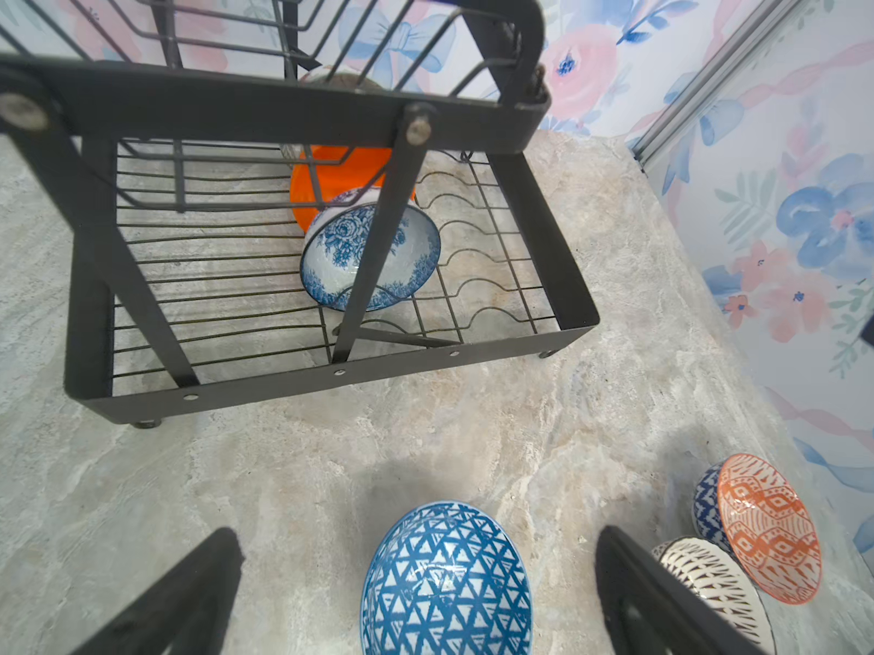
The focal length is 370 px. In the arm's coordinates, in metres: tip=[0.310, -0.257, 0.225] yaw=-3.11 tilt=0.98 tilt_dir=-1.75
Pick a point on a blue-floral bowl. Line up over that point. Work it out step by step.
Blue-floral bowl: pixel (446, 596)
Spot straight below the gripper: (330, 548)
Gap right in the image ~ 0.087 m
Gap up in the image ~ -0.032 m
Image right, in the arm's axes = (cos(yaw), sin(yaw)) = (cos(-3.11), sin(-3.11)) = (-1.000, -0.032)
Image up, in the arm's axes = (-sin(yaw), cos(yaw)) = (0.032, -1.000)
Move = gap right * image right + gap up * image up = 0.087 * (-1.000, -0.032) + (-0.032) * (0.032, -1.000) = (-0.088, 0.029) m
Goal = tip + move = (0.310, -0.257) + (-0.088, 0.029) = (0.222, -0.228) m
Distance to move = sqrt((-0.088)**2 + 0.029**2) = 0.093 m
Lined up already (within 0.02 m)? 0.093 >= 0.02, so no
